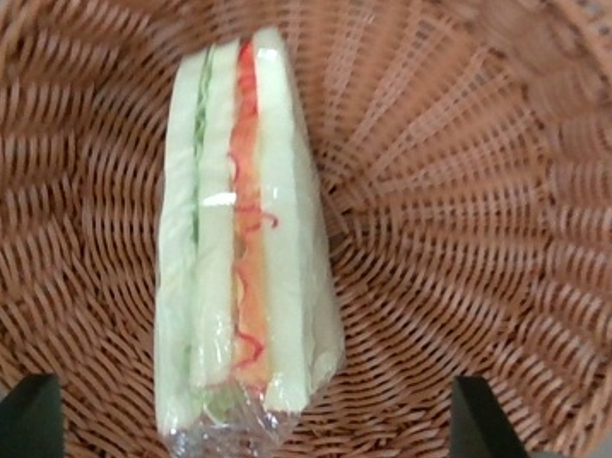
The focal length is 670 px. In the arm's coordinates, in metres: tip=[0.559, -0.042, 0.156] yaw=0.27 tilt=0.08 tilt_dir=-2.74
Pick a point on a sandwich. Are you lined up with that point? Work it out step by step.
Sandwich: pixel (236, 250)
Spot straight below the gripper: (281, 318)
Offset right in the image ≈ -0.016 m
Offset up in the image ≈ 0.018 m
Image right, in the arm's axes = (cos(yaw), sin(yaw)) = (cos(0.27), sin(0.27)) = (0.964, 0.267)
Image up, in the arm's axes = (-sin(yaw), cos(yaw)) = (-0.267, 0.964)
Move = offset right * image right + offset up * image up = -0.016 * (0.964, 0.267) + 0.018 * (-0.267, 0.964) = (-0.020, 0.013) m
Target = tip + move = (0.559, -0.042) + (-0.020, 0.013) = (0.539, -0.029) m
Distance to move = sqrt((-0.020)^2 + 0.013^2) = 0.024 m
Lined up (within 0.02 m)? 0.024 >= 0.02, so no
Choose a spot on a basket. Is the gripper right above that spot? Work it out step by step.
Basket: pixel (511, 182)
Spot straight below the gripper: (281, 318)
Offset right in the image ≈ 0.091 m
Offset up in the image ≈ 0.024 m
Image right, in the arm's axes = (cos(yaw), sin(yaw)) = (cos(0.27), sin(0.27)) = (0.964, 0.267)
Image up, in the arm's axes = (-sin(yaw), cos(yaw)) = (-0.267, 0.964)
Move = offset right * image right + offset up * image up = 0.091 * (0.964, 0.267) + 0.024 * (-0.267, 0.964) = (0.081, 0.047) m
Target = tip + move = (0.559, -0.042) + (0.081, 0.047) = (0.640, 0.005) m
Distance to move = sqrt(0.081^2 + 0.047^2) = 0.094 m
Lined up (within 0.02 m)? 0.094 >= 0.02, so no
